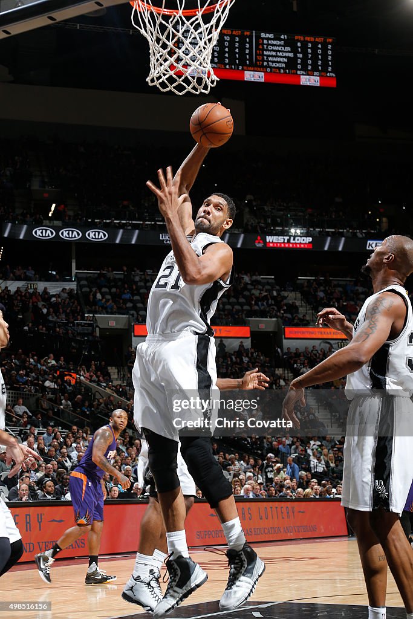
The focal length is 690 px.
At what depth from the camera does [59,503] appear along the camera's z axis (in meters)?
10.5

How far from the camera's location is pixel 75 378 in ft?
62.1

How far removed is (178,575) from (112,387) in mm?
16141

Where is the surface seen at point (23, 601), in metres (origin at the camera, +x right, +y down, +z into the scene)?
(-1.75, 2.80, 6.56)

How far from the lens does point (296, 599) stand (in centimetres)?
613

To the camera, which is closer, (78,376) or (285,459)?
(285,459)

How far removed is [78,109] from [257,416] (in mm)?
14532

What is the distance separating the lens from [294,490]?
14.9 metres

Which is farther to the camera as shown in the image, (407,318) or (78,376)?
(78,376)

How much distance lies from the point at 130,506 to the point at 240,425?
8263mm

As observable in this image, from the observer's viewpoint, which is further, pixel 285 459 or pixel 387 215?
pixel 387 215

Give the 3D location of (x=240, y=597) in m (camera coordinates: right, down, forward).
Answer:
(0.19, 1.61, 3.83)

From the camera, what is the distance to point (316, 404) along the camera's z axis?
69.2 feet

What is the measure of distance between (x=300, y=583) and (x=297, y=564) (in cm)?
224

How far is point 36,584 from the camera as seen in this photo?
7.89m

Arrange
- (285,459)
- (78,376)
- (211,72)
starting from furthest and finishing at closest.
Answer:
1. (78,376)
2. (285,459)
3. (211,72)

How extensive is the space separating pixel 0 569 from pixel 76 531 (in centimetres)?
461

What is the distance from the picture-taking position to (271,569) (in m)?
8.98

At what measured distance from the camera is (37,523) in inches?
400

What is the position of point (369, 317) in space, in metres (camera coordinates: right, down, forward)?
(1.02, 0.05, 4.30)

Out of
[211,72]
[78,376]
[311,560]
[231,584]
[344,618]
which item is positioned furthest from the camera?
[78,376]

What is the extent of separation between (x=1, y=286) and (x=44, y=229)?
268cm

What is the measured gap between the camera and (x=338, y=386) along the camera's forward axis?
22.1 metres
